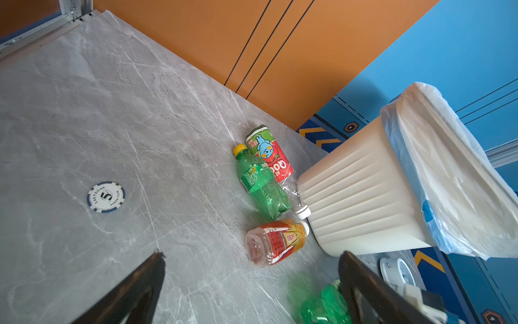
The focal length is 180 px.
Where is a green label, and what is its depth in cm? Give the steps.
Location: (249, 178)
Endpoints: (244, 185), (260, 164)
Size in pixels = √((260 - 244)² + (185 - 164)²) = 26 px
Real size ≈ 5.2 cm
Depth = focal length × real size / size in pixels = 180 × 5.2 / 26 = 36.0 cm
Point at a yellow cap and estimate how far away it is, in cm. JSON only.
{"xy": [241, 146], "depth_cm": 39.0}
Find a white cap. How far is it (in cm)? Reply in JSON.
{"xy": [303, 213], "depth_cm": 38.2}
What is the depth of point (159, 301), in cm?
22.4
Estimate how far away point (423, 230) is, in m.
0.261
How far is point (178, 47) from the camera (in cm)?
45.3
